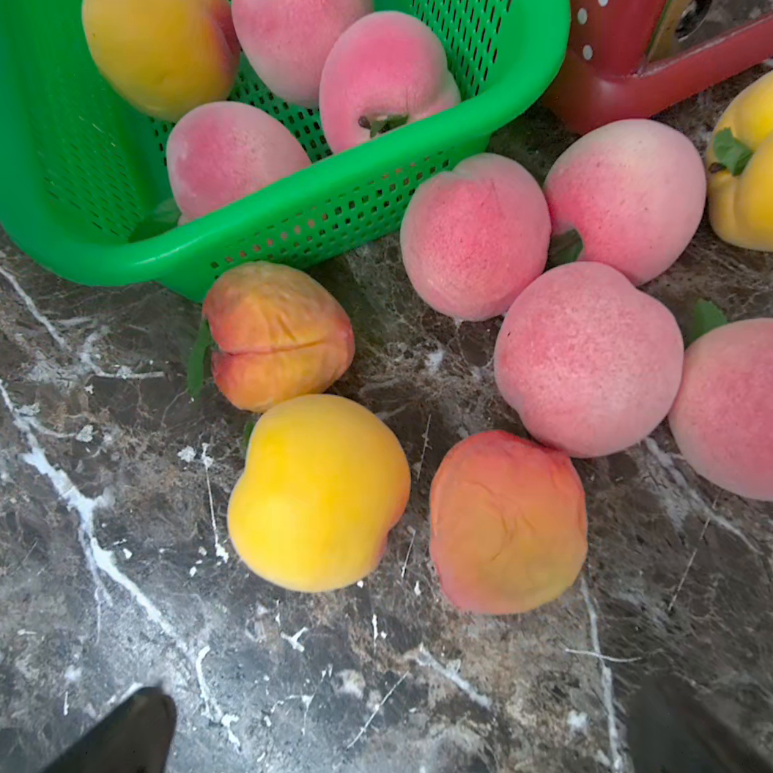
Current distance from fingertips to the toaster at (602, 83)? The toaster at (602, 83) is located 29 cm from the end effector's fingertips.
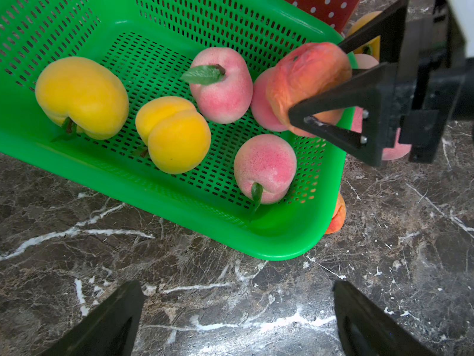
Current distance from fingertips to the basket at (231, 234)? The basket at (231, 234) is located 7 cm from the end effector's fingertips.
